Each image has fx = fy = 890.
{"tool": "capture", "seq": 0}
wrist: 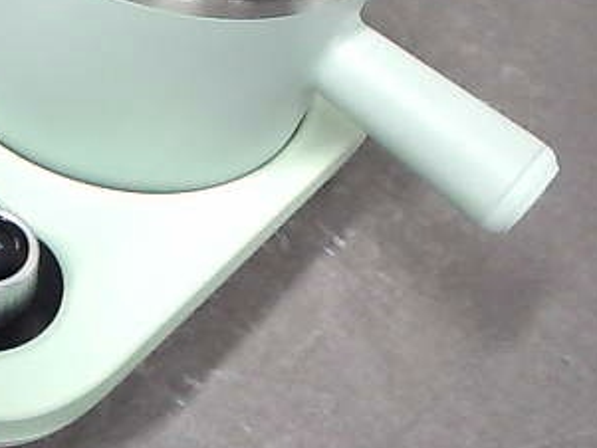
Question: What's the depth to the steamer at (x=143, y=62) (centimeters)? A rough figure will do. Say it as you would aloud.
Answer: twenty-seven centimetres

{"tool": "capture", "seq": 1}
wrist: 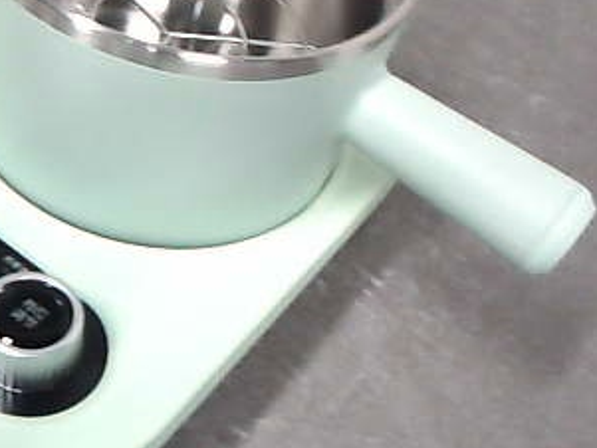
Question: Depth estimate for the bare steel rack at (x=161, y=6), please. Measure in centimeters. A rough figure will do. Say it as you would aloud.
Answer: thirty-six centimetres

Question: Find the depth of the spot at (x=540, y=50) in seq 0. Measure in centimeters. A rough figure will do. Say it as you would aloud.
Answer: fifty-six centimetres

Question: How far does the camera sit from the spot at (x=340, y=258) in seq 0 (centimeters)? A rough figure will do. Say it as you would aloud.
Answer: forty-one centimetres

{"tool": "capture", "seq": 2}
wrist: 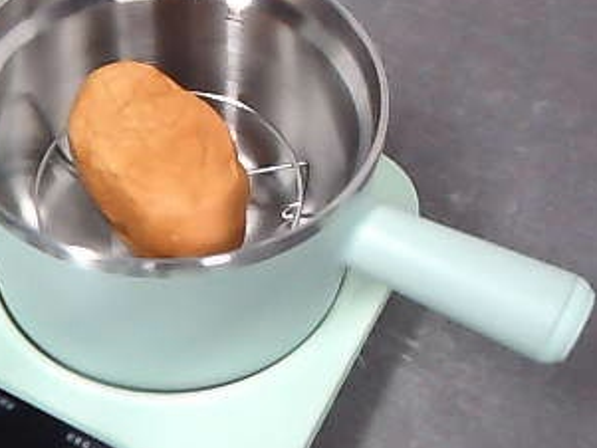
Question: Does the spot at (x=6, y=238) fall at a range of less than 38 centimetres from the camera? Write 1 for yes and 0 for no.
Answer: 1

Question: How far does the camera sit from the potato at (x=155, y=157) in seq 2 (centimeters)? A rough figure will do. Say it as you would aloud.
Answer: thirty-one centimetres

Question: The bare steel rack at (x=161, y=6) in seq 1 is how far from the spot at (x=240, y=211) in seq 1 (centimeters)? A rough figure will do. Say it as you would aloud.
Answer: ten centimetres

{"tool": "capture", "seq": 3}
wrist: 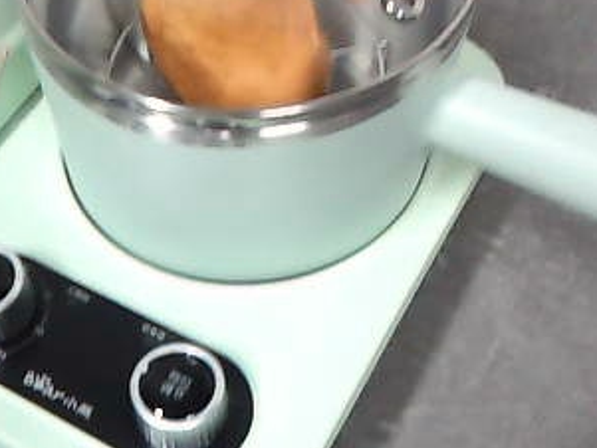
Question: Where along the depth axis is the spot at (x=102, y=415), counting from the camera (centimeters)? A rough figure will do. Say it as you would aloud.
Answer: thirty-one centimetres

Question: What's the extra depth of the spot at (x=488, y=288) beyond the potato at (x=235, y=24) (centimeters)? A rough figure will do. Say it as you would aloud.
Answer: eleven centimetres

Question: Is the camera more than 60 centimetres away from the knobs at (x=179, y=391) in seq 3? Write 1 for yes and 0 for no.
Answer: 0

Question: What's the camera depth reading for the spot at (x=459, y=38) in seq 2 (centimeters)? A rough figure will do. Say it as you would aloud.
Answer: fifty-eight centimetres

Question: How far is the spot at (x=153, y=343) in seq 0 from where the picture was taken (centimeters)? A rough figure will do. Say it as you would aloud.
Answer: thirty centimetres

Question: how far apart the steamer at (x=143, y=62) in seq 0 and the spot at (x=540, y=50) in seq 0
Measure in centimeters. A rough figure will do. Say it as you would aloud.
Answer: thirty-five centimetres

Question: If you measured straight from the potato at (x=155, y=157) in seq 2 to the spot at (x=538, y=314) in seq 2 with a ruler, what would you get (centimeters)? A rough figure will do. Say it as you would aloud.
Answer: fourteen centimetres

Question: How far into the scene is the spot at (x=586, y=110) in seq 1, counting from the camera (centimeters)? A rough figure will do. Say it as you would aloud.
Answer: fifty-five centimetres

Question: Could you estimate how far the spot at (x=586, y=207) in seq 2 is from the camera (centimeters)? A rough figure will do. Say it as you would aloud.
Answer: fifty centimetres

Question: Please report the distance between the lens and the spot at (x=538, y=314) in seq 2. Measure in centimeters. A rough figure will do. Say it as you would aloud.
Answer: thirty-one centimetres

